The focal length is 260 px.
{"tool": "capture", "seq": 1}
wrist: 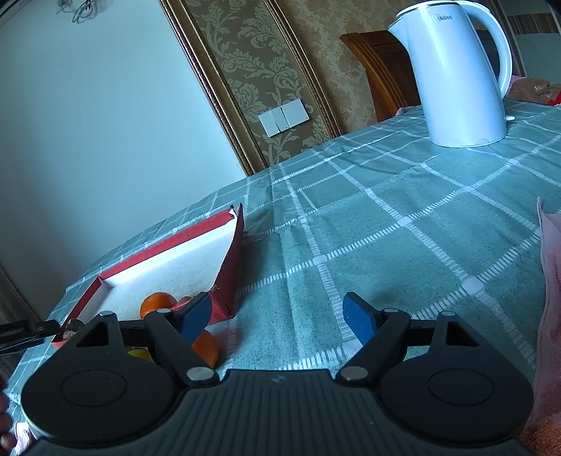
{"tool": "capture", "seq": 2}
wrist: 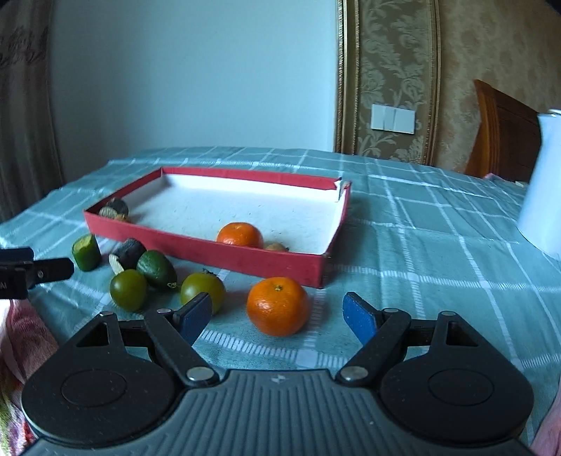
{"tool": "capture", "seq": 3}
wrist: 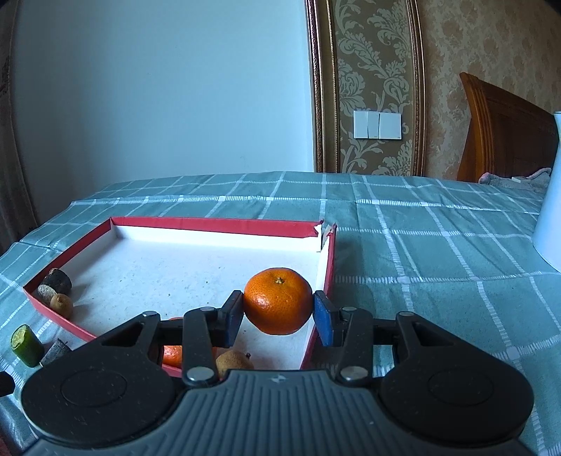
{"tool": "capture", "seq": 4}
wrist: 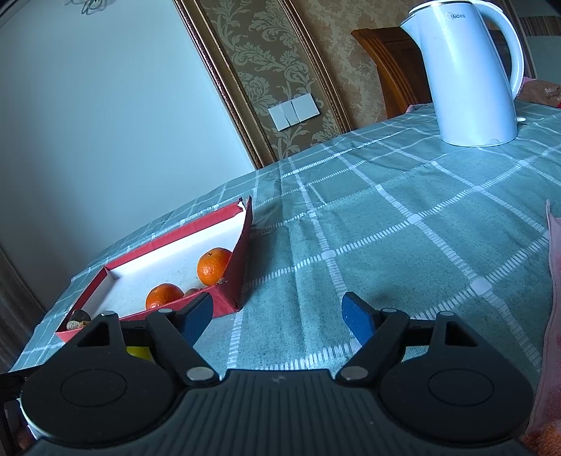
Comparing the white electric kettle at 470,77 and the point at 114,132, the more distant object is the point at 114,132.
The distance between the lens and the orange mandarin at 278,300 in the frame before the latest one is 12.2 cm.
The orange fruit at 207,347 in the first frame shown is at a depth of 17.1 cm.
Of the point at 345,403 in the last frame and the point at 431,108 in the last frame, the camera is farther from the point at 431,108 in the last frame.
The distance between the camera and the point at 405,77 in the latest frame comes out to 83.5 cm.
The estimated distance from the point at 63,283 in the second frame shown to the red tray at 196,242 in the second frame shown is 16.4 cm.
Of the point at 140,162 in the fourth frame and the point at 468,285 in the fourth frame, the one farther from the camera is the point at 140,162 in the fourth frame.
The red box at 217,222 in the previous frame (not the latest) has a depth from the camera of 30.4 cm.
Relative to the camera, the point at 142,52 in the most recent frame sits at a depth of 68.6 cm.
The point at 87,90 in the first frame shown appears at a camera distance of 67.1 cm.
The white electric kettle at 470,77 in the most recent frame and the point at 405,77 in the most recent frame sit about 77.3 cm from each other.
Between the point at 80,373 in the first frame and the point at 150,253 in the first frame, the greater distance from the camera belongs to the point at 150,253 in the first frame.
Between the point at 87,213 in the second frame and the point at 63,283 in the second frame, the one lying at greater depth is the point at 87,213 in the second frame.
